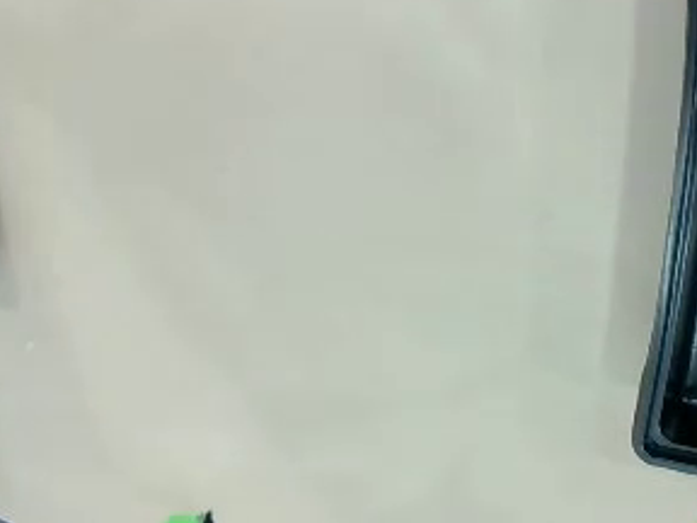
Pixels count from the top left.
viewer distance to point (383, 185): 344 millimeters
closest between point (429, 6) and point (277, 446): point (429, 6)
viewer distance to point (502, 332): 342 millimeters
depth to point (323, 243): 369 millimeters
